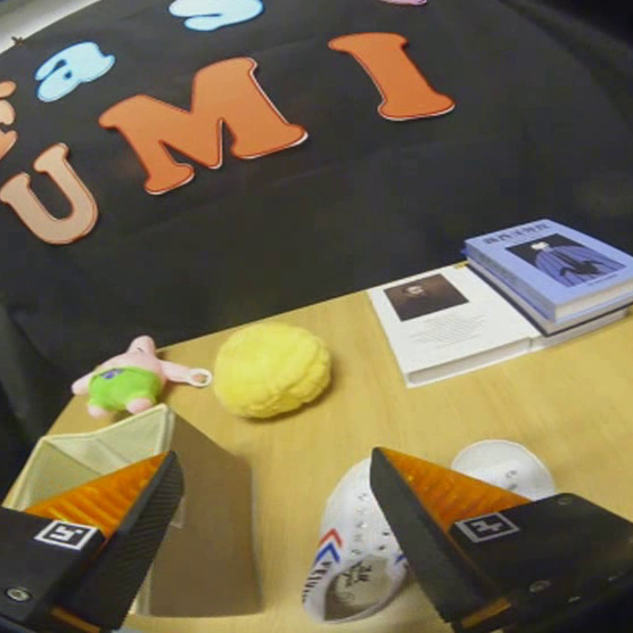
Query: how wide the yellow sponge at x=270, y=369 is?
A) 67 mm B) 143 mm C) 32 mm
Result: B
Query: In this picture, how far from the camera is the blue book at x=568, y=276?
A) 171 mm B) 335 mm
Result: B
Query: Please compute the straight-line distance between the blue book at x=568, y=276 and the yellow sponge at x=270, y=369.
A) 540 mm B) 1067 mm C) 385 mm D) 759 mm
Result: C
